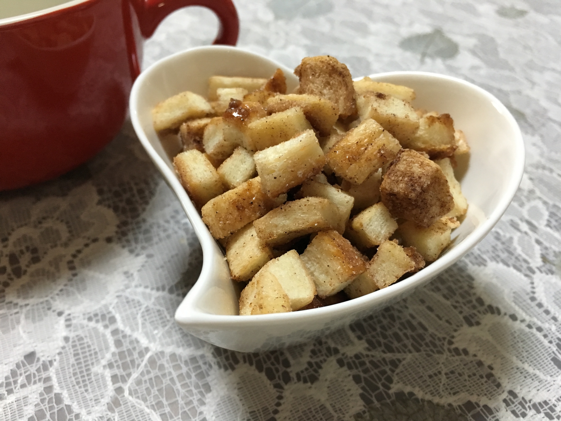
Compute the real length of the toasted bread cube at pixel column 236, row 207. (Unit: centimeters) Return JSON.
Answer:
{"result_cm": 3.0}
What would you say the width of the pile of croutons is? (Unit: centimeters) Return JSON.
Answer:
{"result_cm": 11.5}
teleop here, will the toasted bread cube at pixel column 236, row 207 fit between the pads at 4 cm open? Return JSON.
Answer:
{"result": true}
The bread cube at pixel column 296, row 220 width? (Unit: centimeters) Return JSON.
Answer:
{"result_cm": 1.2}
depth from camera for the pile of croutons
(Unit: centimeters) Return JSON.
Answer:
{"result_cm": 22.2}
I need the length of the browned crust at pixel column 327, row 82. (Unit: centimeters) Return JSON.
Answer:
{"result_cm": 2.9}
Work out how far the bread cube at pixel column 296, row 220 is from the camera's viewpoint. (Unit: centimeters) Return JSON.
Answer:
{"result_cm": 20.6}
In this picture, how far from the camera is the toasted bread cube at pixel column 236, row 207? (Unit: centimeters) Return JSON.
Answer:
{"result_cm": 21.5}
